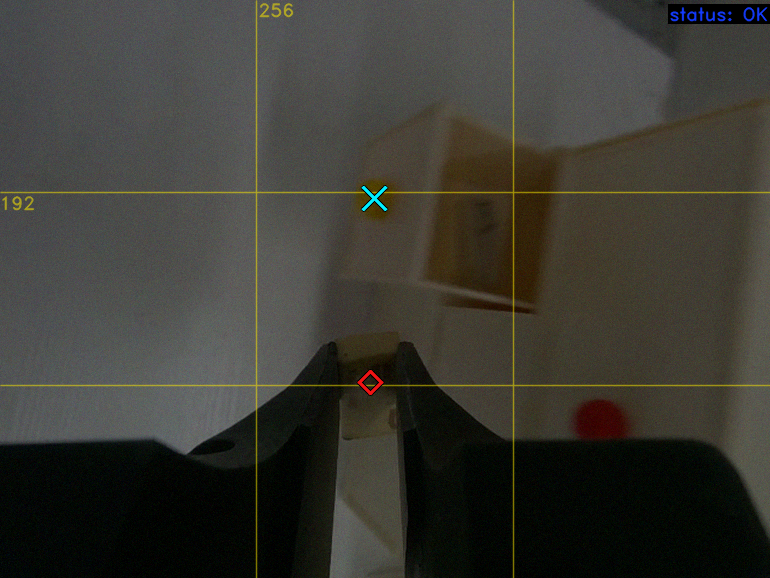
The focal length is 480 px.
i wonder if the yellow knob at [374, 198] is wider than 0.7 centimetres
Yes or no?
yes

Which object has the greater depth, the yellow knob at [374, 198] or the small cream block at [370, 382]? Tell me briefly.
The yellow knob is more distant.

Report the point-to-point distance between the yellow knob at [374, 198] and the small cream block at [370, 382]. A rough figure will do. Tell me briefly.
Looks like 10 centimetres.

